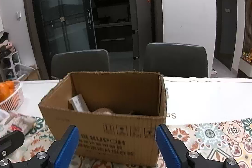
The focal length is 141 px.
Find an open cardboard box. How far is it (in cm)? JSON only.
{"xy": [114, 138], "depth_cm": 22.6}
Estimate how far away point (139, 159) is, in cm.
25.0
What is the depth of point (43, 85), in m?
0.664
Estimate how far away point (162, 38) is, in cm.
125.8
